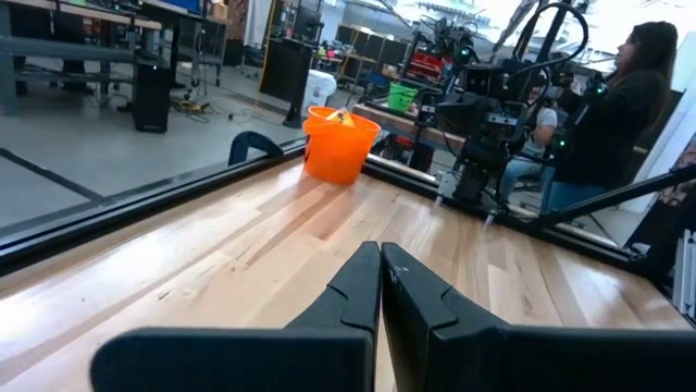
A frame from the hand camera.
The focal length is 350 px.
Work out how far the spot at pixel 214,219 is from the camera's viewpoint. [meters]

about 0.444 meters

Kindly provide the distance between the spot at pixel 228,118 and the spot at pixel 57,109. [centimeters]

about 162.2 centimeters

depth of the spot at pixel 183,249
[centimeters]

about 37.4 centimeters

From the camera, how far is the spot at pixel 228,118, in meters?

about 4.195 meters

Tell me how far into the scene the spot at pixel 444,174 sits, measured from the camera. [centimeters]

about 84.7 centimeters

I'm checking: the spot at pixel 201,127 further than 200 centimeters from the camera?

yep

